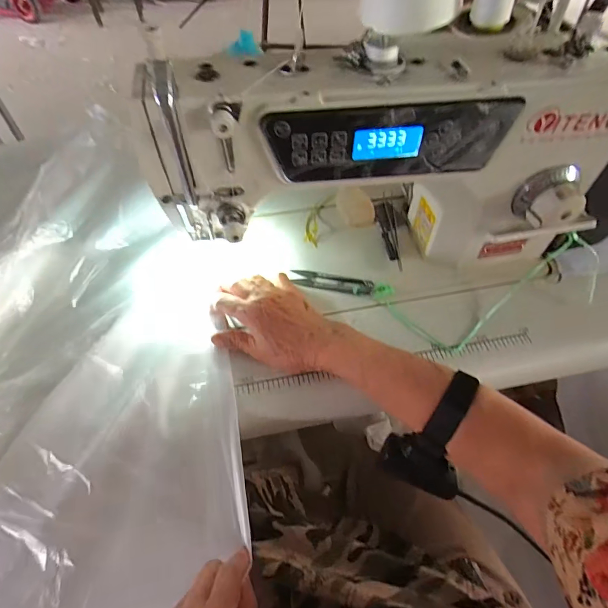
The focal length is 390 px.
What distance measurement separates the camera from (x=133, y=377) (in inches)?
14.00

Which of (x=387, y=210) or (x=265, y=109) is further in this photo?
(x=387, y=210)

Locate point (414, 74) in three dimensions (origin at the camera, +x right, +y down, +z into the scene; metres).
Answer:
(0.087, -0.181, 0.304)

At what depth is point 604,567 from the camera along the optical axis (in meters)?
0.212

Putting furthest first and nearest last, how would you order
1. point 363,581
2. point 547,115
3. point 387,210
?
point 387,210 → point 363,581 → point 547,115

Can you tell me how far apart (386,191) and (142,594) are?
19.52 inches

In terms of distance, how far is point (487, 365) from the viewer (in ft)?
1.254

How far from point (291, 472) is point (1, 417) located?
0.558 metres

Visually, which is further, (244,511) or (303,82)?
(244,511)

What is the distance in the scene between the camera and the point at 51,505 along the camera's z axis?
31.6 centimetres

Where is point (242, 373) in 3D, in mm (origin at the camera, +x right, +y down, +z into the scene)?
(-61, 69, 381)

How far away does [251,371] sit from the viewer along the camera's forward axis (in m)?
0.383

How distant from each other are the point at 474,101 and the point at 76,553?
0.483 metres

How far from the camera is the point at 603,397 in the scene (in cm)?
58.5

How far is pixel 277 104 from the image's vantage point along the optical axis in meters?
0.281

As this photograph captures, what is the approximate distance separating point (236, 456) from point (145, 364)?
12.1 centimetres

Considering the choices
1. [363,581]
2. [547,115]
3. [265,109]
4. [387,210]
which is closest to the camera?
[265,109]

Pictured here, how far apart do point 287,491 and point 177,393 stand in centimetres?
44.8

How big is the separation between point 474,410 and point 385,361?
79 mm

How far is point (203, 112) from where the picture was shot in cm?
27.9

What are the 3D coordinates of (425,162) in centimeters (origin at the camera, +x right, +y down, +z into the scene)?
(10.3, -12.0, 32.8)

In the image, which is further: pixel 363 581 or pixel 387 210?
pixel 387 210

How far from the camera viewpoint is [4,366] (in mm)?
379
